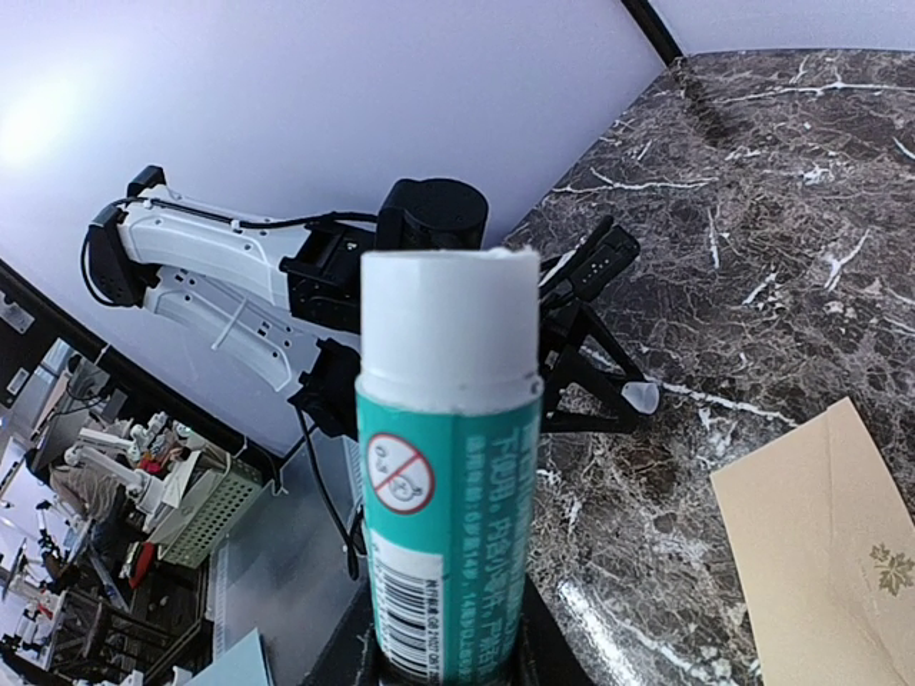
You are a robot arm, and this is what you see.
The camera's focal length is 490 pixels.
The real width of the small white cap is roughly 2 centimetres.
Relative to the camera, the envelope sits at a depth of 21 centimetres.
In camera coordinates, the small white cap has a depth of 5 centimetres.
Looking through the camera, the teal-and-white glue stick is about 5 centimetres away.
